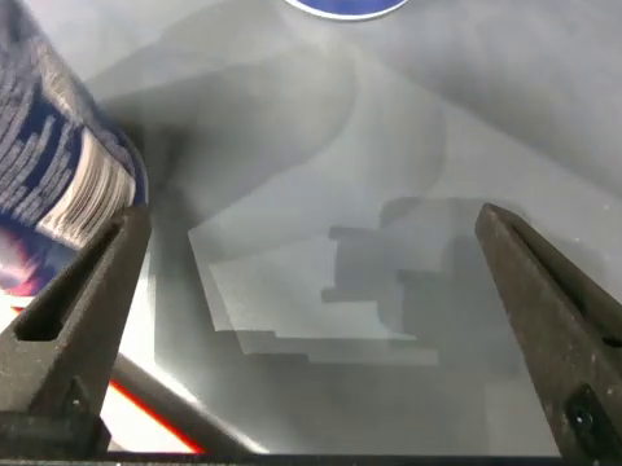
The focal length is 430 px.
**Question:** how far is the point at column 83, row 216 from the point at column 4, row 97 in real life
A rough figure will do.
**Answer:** 4 cm

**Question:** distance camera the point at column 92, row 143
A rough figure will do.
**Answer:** 11 cm

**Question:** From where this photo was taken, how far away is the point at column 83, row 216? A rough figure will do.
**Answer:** 11 cm

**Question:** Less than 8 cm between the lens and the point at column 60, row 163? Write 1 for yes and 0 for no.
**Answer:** 0

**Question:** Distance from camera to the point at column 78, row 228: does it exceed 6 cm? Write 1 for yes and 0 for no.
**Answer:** 1

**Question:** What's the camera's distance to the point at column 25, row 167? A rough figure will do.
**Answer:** 9 cm

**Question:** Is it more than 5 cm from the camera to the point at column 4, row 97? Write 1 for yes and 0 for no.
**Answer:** 1

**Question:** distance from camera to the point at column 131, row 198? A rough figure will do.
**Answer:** 13 cm

